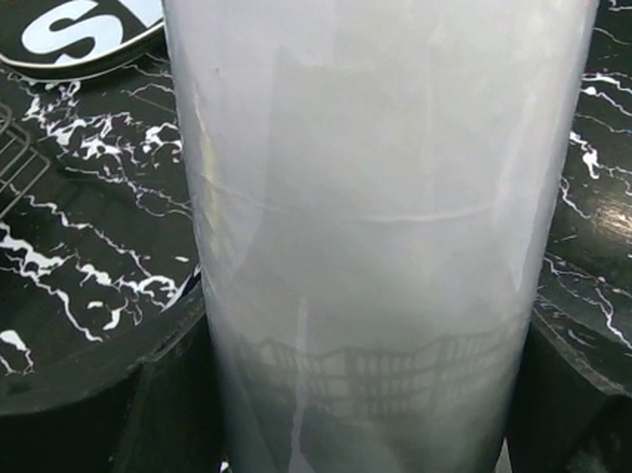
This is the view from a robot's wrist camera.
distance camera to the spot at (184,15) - 7.2 cm.
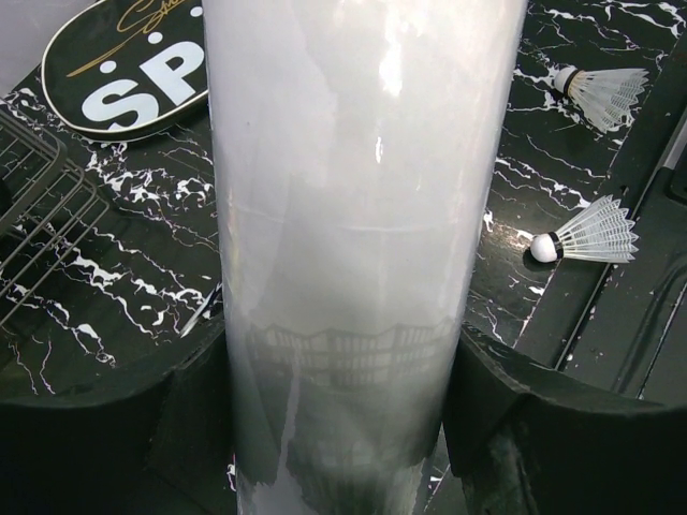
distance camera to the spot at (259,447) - 10.3 cm.
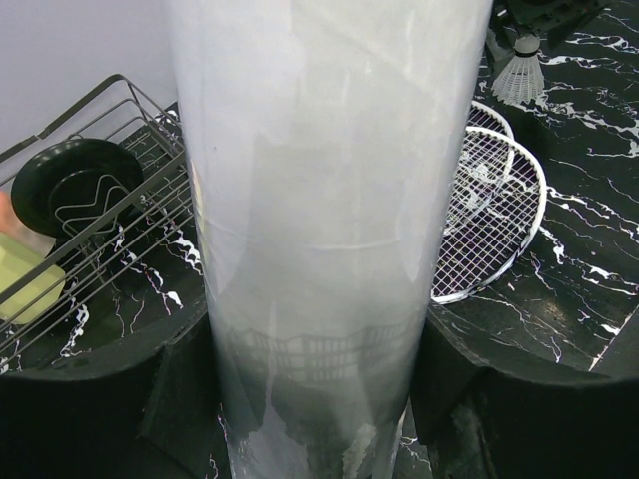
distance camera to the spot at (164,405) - 7.6 cm.
